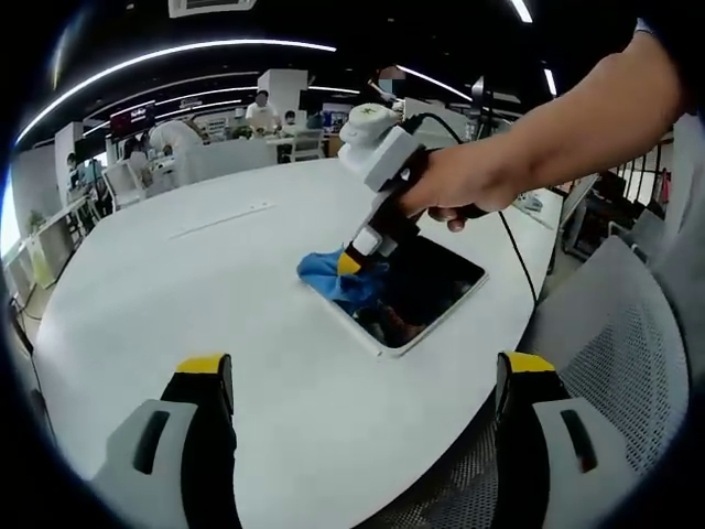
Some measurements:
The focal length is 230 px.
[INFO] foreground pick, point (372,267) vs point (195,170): Point (372,267).
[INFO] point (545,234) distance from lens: 55 centimeters.
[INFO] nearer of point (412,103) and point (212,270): Point (212,270).
